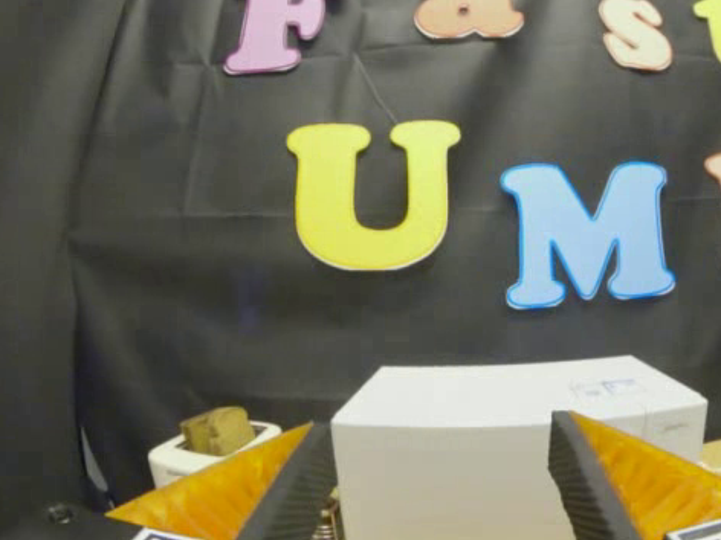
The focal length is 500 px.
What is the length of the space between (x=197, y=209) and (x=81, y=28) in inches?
24.12

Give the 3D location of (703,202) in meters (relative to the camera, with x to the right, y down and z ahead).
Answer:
(0.718, -0.143, 0.836)

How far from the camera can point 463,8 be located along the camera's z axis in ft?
3.205

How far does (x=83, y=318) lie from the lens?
36.17 inches

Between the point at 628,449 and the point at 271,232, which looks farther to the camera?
the point at 271,232

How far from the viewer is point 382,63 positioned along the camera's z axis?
97.8 cm

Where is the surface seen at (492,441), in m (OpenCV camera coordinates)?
(0.133, 0.213, 0.482)

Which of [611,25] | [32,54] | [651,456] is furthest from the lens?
[611,25]

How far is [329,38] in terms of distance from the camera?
1.017m

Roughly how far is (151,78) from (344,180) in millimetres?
575

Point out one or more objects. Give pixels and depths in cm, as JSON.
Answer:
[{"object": "white microwave", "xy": [465, 478], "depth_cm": 49.2}]

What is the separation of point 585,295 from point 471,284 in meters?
0.223

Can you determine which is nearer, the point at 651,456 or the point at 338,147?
the point at 651,456

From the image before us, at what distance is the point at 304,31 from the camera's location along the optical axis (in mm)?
1021

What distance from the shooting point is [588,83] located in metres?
0.892

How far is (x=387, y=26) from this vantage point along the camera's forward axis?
100.3cm

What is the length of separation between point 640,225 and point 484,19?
64.1cm

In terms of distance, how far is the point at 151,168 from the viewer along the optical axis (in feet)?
3.128
